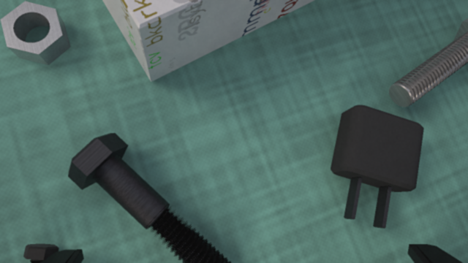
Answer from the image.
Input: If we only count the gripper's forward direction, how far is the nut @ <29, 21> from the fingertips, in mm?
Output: The nut @ <29, 21> is 40 millimeters ahead.
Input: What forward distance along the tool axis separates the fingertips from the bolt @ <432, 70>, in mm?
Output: It's 50 millimeters.
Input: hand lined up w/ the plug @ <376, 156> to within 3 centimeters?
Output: no
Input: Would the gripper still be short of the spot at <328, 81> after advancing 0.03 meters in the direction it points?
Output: yes
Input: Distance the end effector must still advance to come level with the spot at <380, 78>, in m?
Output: 0.060 meters more.
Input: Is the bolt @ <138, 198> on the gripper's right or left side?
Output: Going by the photo, left.
